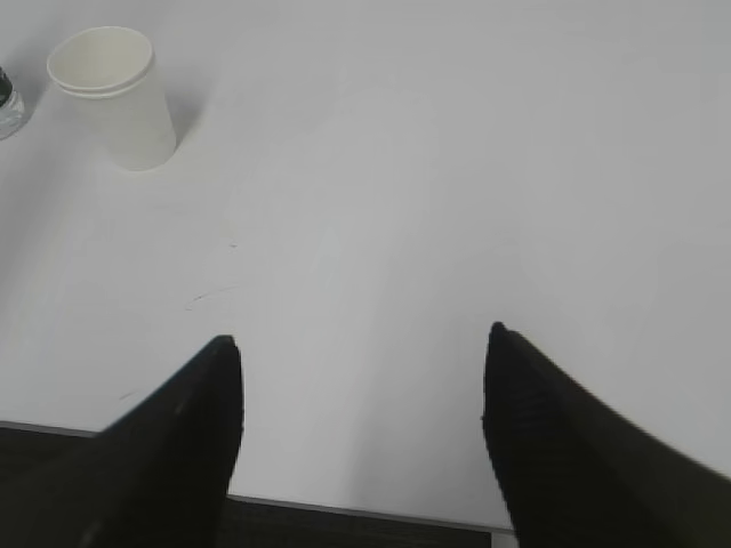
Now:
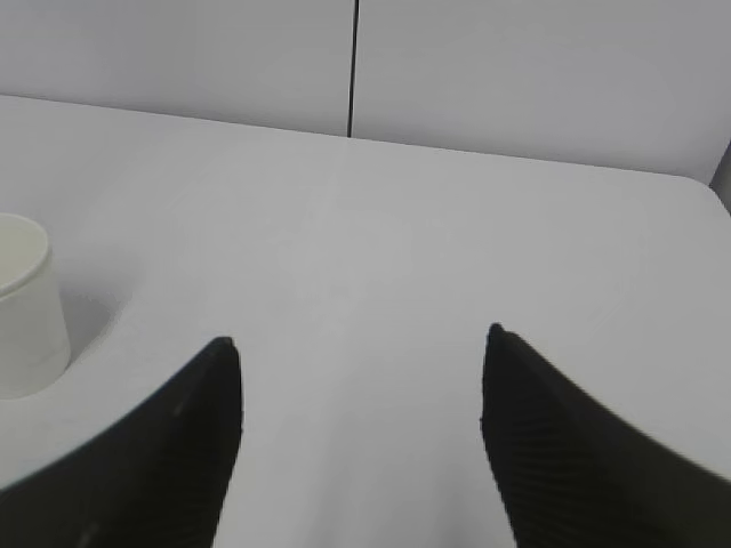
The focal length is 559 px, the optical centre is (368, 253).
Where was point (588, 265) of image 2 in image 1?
[587, 47]
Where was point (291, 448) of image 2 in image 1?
[345, 193]
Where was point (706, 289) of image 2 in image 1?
[688, 60]
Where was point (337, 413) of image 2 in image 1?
[376, 171]
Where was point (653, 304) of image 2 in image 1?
[639, 75]
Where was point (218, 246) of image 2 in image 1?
[269, 54]
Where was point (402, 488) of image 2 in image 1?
[425, 213]
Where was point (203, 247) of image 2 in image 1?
[257, 56]
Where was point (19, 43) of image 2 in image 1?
out of view
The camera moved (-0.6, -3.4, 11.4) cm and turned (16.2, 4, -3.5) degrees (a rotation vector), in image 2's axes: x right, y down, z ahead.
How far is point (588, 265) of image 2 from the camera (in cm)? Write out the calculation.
Same point in image 1: (587, 47)
Lens distortion: small
Corrected for the turn = (587, 47) rotated by (-16.2, -4, 3.5) degrees = (539, 228)
Parallax in x = 539 - 588 = -49 px
Pixels from centre = 539 - 368 = 171 px
Depth = (focal length * move right - pixels from centre * move ahead) / parallax = (559 * (-0.6) - 171 * 11.4) / (-49) = (-335.4 - 1949.4) / (-49) = -2284.8 / (-49) = 46.6 cm
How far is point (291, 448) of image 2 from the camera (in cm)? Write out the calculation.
Same point in image 1: (345, 193)
Lens distortion: small
Corrected for the turn = (345, 193) rotated by (-16.2, -4, 3.5) degrees = (304, 350)
Parallax in y = 350 - 448 = -98 px
Pixels from centre = 350 - 253 = 97 px
Depth = (focal length * move down - pixels from centre * move ahead) / parallax = (559 * (-3.4) - 97 * 11.4) / (-98) = (-1900.6 - 1105.8) / (-98) = -3006.4 / (-98) = 30.7 cm
